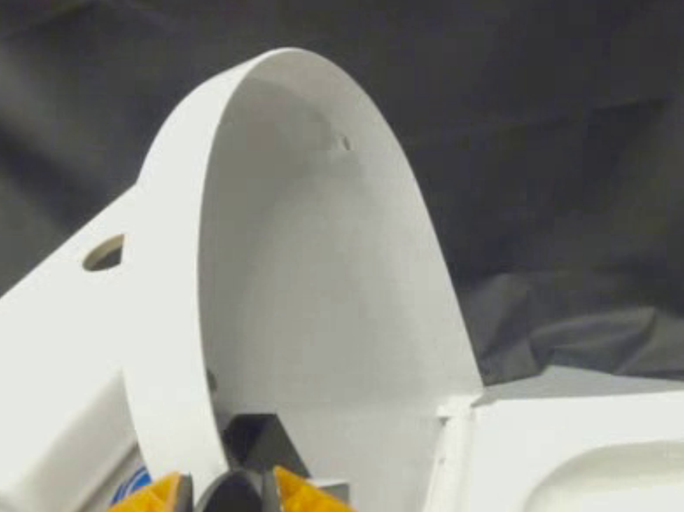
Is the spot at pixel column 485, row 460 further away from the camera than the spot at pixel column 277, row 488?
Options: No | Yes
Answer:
Yes
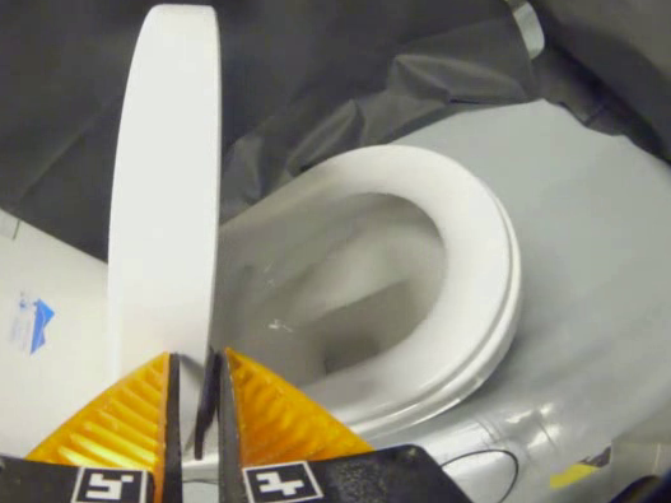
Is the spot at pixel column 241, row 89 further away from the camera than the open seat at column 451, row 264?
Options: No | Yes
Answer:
Yes
